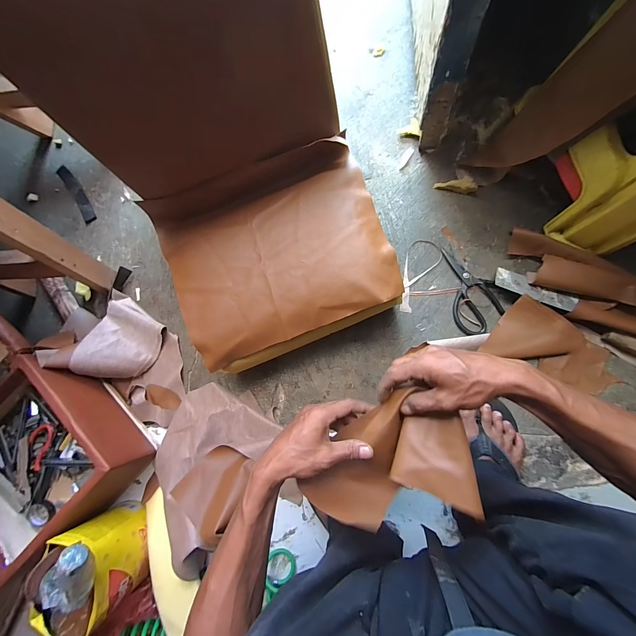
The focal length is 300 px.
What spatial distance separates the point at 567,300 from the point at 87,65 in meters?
0.81

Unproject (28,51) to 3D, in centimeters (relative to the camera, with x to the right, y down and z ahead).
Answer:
(-30.8, -28.3, 32.1)

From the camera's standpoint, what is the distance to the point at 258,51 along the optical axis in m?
0.39

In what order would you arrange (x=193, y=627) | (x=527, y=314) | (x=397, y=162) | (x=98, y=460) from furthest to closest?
(x=397, y=162)
(x=527, y=314)
(x=98, y=460)
(x=193, y=627)

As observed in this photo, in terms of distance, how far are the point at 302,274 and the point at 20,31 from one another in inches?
15.98

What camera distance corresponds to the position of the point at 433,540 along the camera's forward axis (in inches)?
17.18

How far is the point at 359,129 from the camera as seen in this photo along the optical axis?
2.194 ft

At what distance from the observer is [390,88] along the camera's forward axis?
66.6 centimetres

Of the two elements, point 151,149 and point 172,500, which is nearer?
point 151,149

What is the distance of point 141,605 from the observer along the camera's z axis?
1.808 ft

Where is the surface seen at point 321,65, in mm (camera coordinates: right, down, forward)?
(5, -348, 418)

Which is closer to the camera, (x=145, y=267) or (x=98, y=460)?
(x=98, y=460)

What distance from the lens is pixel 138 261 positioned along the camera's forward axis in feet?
2.29

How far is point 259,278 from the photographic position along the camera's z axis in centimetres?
51.5

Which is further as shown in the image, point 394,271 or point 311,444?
point 394,271

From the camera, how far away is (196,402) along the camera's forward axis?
0.63 m

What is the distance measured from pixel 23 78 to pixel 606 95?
0.70 m

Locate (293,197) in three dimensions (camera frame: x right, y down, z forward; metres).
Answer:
(-0.044, -0.210, 0.528)

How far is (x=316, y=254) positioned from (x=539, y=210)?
44.8 centimetres

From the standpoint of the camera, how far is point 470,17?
1.307ft

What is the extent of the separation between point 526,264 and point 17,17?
78.4cm

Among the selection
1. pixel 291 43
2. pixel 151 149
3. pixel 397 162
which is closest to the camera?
pixel 291 43

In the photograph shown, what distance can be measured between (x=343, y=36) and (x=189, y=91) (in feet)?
1.60
